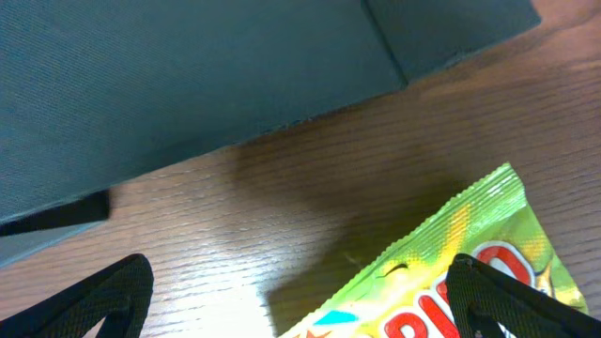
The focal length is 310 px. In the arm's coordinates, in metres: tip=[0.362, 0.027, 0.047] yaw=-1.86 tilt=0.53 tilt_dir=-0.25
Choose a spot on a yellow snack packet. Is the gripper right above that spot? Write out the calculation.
Yellow snack packet: at (485, 226)
Where the gripper would land: (300, 249)
Gap right in the image: about 0.082 m
Gap up in the image: about 0.013 m
Image right, in the arm's axes = (cos(yaw), sin(yaw)) = (cos(-1.86), sin(-1.86)) = (-0.285, -0.958)
Image up, in the arm's axes = (-sin(yaw), cos(yaw)) = (0.958, -0.285)
Move = gap right * image right + gap up * image up = 0.082 * (-0.285, -0.958) + 0.013 * (0.958, -0.285) = (-0.011, -0.082) m
Target = tip + move = (0.362, 0.027) + (-0.011, -0.082) = (0.351, -0.055) m
Length of the move = sqrt((-0.011)^2 + (-0.082)^2) = 0.083 m
Lined up (within 0.02 m)? 0.083 >= 0.02, so no
